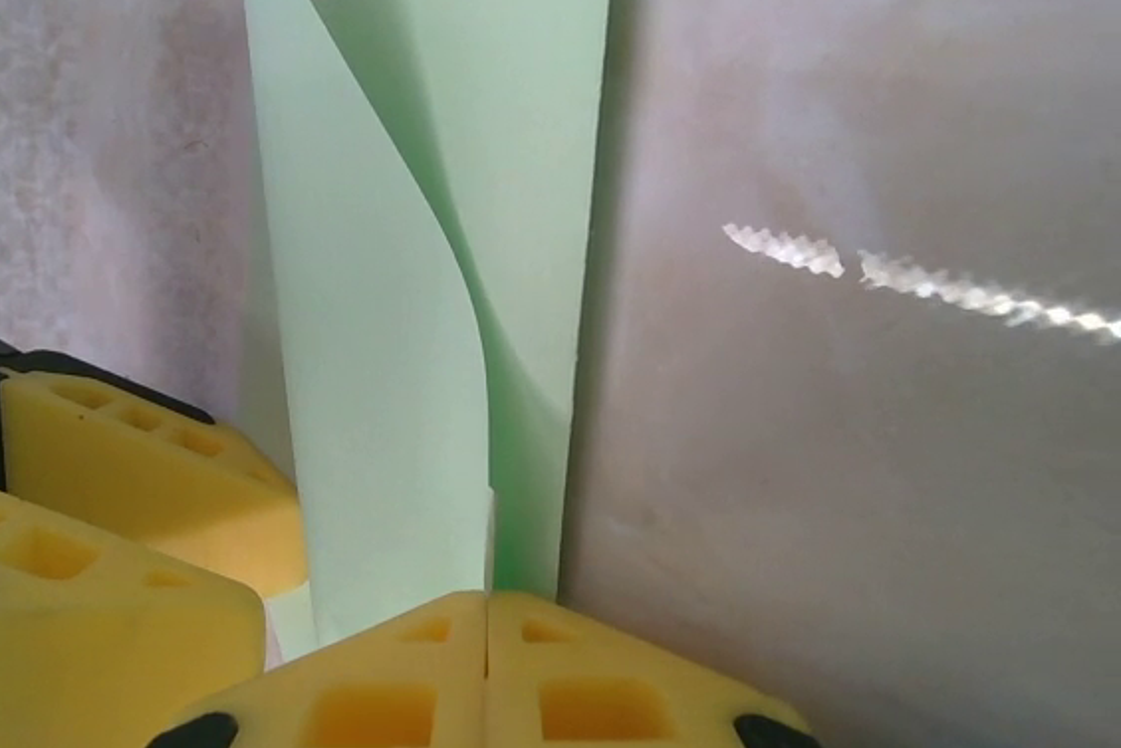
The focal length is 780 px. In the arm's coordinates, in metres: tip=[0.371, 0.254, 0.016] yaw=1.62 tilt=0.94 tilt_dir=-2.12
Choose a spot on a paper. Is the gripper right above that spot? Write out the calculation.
Paper: at (431, 98)
Spot straight below the gripper: (539, 615)
Error right in the image ~ -0.017 m
Error up in the image ~ 0.069 m
Image right, in the arm's axes = (cos(yaw), sin(yaw)) = (cos(1.62), sin(1.62)) = (-0.049, 0.999)
Image up, in the arm's axes = (-sin(yaw), cos(yaw)) = (-0.999, -0.049)
Move = error right * image right + error up * image up = -0.017 * (-0.049, 0.999) + 0.069 * (-0.999, -0.049) = (-0.068, -0.020) m
Target = tip + move = (0.371, 0.254) + (-0.068, -0.020) = (0.303, 0.234) m
Distance to move = sqrt((-0.068)**2 + (-0.020)**2) = 0.071 m
Lined up (within 0.02 m)? 0.071 >= 0.02, so no
